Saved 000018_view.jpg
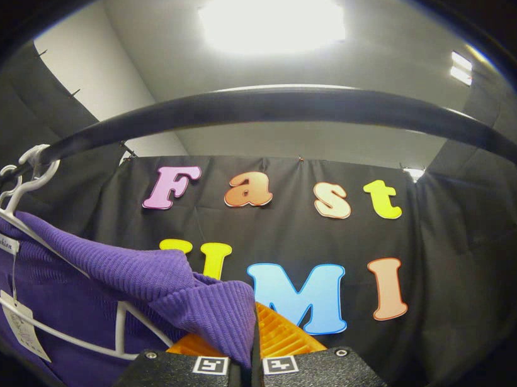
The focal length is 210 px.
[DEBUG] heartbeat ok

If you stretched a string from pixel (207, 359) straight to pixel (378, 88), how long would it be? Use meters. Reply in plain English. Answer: roughly 2.370 m
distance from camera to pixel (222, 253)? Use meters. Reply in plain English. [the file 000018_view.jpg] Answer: Estimated at 0.711 m.
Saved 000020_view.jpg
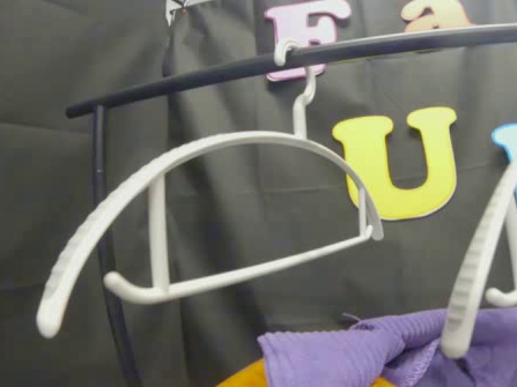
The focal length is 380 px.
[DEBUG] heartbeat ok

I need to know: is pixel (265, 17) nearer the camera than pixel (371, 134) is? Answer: no
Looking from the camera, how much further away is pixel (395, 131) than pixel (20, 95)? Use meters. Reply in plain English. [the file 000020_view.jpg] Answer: 0.207 m behind.
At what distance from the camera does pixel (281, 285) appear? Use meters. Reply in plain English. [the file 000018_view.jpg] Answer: 0.607 m or so.
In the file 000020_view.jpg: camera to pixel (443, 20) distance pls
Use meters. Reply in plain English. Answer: 0.926 m or so.
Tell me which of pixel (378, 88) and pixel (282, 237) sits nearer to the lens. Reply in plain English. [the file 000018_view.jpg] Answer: Pixel (282, 237), by the look of it.
